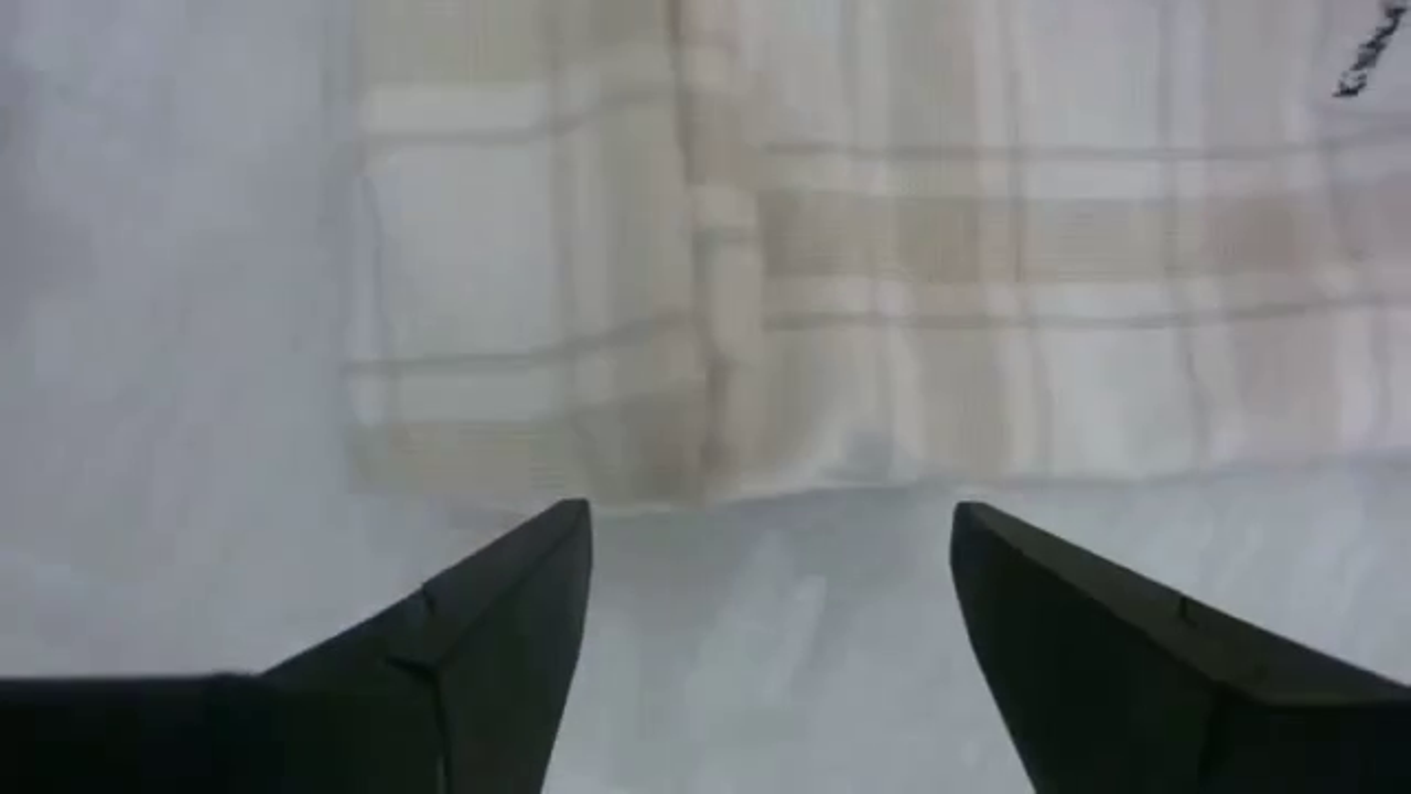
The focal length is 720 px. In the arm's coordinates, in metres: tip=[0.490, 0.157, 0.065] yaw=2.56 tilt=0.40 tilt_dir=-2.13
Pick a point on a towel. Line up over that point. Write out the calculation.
Towel: at (885, 263)
Going straight down, the gripper lands at: (762, 497)
Offset right in the image ≈ 0.027 m
Offset up in the image ≈ 0.050 m
Image right, in the arm's axes = (cos(yaw), sin(yaw)) = (cos(2.56), sin(2.56)) = (-0.836, 0.549)
Image up, in the arm's axes = (-sin(yaw), cos(yaw)) = (-0.549, -0.836)
Move = offset right × image right + offset up × image up = 0.027 × (-0.836, 0.549) + 0.050 × (-0.549, -0.836) = (-0.050, -0.027) m
Goal = tip + move = (0.490, 0.157) + (-0.050, -0.027) = (0.440, 0.130) m
Distance to move = √((-0.050)² + (-0.027)²) = 0.057 m
Lined up before the move (within 0.02 m)? 0.057 ≥ 0.02, so no
